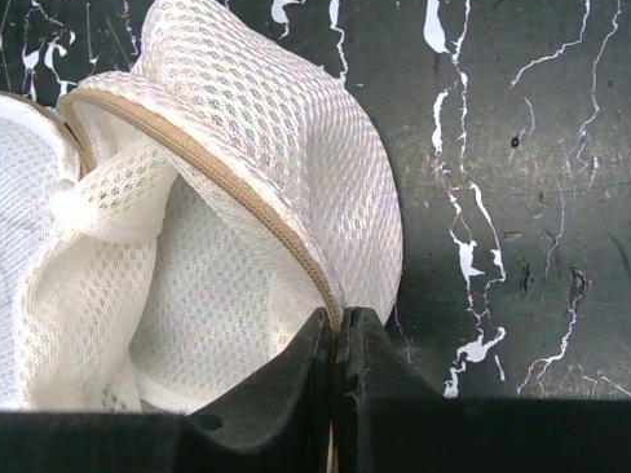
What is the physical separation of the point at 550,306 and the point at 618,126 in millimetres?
79

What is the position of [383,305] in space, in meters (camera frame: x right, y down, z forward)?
(0.028, 0.028, 0.223)

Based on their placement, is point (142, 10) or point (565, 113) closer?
point (565, 113)

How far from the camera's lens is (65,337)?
0.21 meters

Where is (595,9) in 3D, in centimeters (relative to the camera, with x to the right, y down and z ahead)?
(11.4, -9.2, 21.9)

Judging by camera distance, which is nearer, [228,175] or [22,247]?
[228,175]

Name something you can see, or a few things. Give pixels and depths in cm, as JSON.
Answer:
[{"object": "laundry bag", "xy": [268, 107], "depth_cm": 15.6}]

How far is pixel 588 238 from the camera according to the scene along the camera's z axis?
0.725 ft

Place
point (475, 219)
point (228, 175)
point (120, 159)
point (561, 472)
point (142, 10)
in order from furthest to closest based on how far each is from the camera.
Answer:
point (142, 10), point (475, 219), point (120, 159), point (228, 175), point (561, 472)

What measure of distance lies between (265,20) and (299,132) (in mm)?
118

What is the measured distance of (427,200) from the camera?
0.783 feet

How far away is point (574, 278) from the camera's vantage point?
8.77 inches

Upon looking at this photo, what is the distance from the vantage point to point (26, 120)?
27.2 centimetres

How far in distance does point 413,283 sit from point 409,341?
26 mm

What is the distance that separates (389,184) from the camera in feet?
0.77

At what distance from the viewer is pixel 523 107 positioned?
0.23 metres

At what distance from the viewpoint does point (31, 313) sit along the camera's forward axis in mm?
202

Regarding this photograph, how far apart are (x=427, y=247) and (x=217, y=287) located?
9.1 cm
